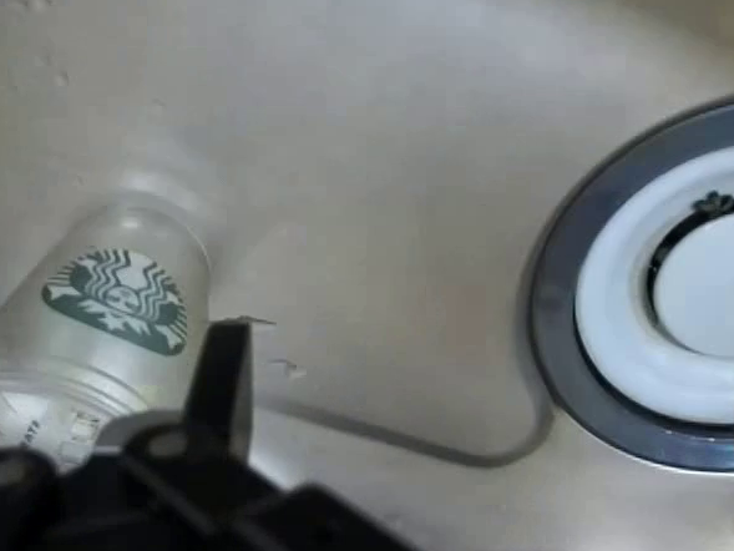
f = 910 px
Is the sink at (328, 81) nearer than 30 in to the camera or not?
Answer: yes
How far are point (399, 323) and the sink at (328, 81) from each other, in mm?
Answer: The distance from point (399, 323) to the sink at (328, 81) is 112 mm.
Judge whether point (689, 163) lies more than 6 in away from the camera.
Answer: yes
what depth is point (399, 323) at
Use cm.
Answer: From the viewpoint of this photo, point (399, 323) is 39.5 cm away.
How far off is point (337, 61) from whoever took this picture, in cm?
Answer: Point (337, 61) sits 33.5 cm from the camera.
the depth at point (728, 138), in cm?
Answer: From where the picture was taken, point (728, 138) is about 35.9 cm away.
